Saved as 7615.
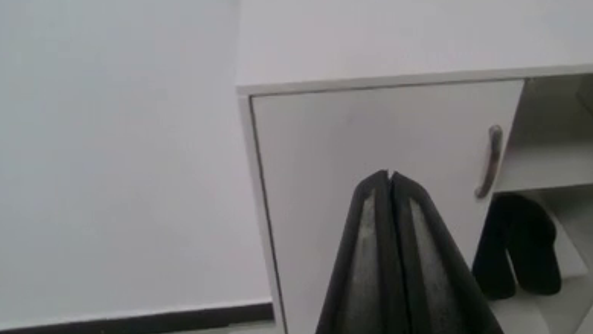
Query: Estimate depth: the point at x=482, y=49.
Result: 41.3 cm
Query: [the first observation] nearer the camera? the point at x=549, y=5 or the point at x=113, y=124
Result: the point at x=549, y=5
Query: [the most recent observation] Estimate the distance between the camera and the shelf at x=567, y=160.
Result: 61.5 cm
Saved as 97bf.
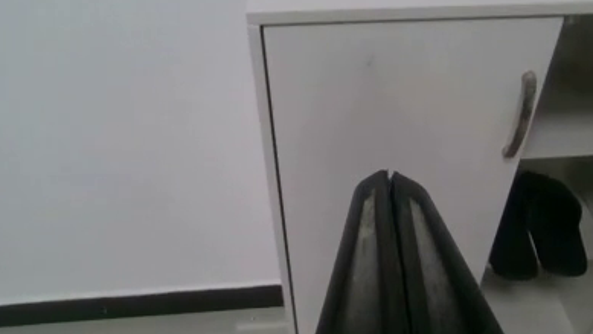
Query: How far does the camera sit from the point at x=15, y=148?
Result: 77.5 cm
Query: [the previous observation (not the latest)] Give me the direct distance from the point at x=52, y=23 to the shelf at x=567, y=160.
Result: 66.0 cm
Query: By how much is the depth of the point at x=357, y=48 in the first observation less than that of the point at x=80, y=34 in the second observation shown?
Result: 25.0 cm
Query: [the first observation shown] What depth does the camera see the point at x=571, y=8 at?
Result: 48.6 cm
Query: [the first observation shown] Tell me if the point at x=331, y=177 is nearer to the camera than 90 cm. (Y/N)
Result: Y
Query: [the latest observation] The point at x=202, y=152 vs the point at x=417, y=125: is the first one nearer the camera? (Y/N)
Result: N
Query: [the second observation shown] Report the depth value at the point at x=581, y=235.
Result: 72.0 cm
